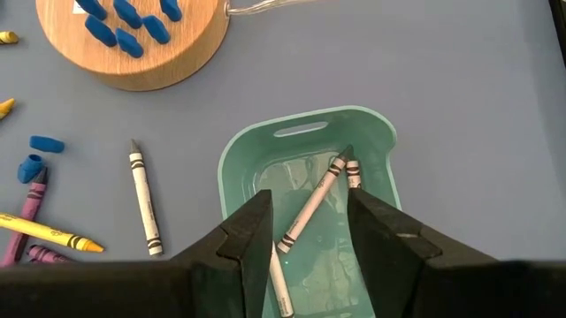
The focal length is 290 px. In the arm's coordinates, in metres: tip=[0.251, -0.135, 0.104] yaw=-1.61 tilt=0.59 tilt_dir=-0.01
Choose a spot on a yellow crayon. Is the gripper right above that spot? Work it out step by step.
Yellow crayon: at (14, 223)
Where the gripper would land: (300, 216)
Offset right in the picture ≈ -0.206 m
Offset up in the picture ≈ -0.005 m
Picture right, in the arm's axes = (cos(yaw), sin(yaw)) = (cos(-1.61), sin(-1.61)) = (-0.039, -0.999)
Picture up, in the arm's axes = (-sin(yaw), cos(yaw)) = (0.999, -0.039)
Move = offset right · picture right + offset up · picture up = -0.206 · (-0.039, -0.999) + (-0.005) · (0.999, -0.039) = (0.003, 0.206) m
Goal = tip + move = (0.251, -0.135) + (0.003, 0.206) = (0.254, 0.071) m
Distance to move = √(0.003² + 0.206²) = 0.206 m
Lined up (within 0.02 m)? 0.206 ≥ 0.02, so no
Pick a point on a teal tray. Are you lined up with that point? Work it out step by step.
Teal tray: at (278, 155)
Where the gripper would land: (300, 216)
Offset right in the picture ≈ -0.016 m
Offset up in the picture ≈ 0.045 m
Picture right, in the arm's axes = (cos(yaw), sin(yaw)) = (cos(-1.61), sin(-1.61)) = (-0.039, -0.999)
Picture up, in the arm's axes = (-sin(yaw), cos(yaw)) = (0.999, -0.039)
Move = offset right · picture right + offset up · picture up = -0.016 · (-0.039, -0.999) + 0.045 · (0.999, -0.039) = (0.046, 0.014) m
Goal = tip + move = (0.251, -0.135) + (0.046, 0.014) = (0.297, -0.121) m
Distance to move = √(0.046² + 0.014²) = 0.048 m
Lined up (within 0.02 m)? 0.048 ≥ 0.02, so no
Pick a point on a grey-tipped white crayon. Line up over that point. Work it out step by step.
Grey-tipped white crayon: at (136, 159)
Where the gripper would land: (300, 216)
Offset right in the picture ≈ -0.124 m
Offset up in the picture ≈ 0.043 m
Picture right, in the arm's axes = (cos(yaw), sin(yaw)) = (cos(-1.61), sin(-1.61)) = (-0.039, -0.999)
Picture up, in the arm's axes = (-sin(yaw), cos(yaw)) = (0.999, -0.039)
Move = offset right · picture right + offset up · picture up = -0.124 · (-0.039, -0.999) + 0.043 · (0.999, -0.039) = (0.048, 0.122) m
Goal = tip + move = (0.251, -0.135) + (0.048, 0.122) = (0.299, -0.013) m
Distance to move = √(0.048² + 0.122²) = 0.131 m
Lined up before moving (within 0.02 m)? 0.131 ≥ 0.02, so no
